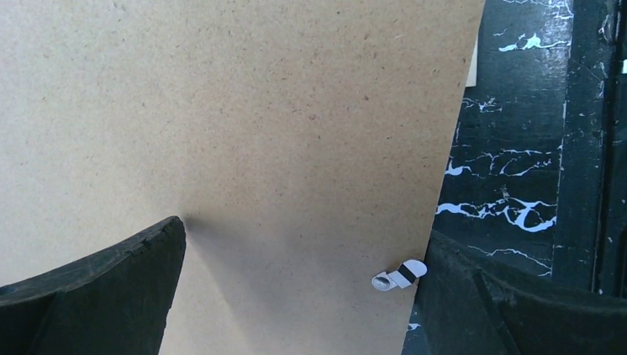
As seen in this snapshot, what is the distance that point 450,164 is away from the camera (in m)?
0.31

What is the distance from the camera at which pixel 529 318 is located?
69mm

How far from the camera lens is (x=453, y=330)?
4.01 inches

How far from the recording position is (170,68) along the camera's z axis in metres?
0.12

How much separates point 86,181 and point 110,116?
3.6cm

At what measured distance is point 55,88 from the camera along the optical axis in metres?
0.14

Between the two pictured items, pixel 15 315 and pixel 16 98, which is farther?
pixel 16 98

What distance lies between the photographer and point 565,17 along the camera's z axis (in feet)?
0.85

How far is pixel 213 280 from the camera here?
147 mm

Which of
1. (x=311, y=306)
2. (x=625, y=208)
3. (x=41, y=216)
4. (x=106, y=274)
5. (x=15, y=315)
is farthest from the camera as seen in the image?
(x=625, y=208)

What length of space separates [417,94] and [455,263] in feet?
0.16

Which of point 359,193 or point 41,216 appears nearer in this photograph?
point 359,193

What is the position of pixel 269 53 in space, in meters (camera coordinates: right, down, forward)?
(-0.013, -0.037, 0.107)

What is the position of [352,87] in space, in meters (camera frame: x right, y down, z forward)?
(0.011, -0.025, 0.104)

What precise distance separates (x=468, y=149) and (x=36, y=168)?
0.29 metres

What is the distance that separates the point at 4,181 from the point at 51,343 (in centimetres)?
15.0

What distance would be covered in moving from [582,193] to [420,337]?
192 mm

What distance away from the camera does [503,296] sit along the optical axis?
0.08 metres

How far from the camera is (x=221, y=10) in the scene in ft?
0.35

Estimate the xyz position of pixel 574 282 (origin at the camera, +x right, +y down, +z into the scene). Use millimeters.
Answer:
(214, 86, 303)

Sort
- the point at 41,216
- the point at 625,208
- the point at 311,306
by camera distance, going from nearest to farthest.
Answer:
the point at 311,306 → the point at 41,216 → the point at 625,208

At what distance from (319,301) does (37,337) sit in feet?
0.30

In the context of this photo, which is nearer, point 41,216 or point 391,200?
point 391,200
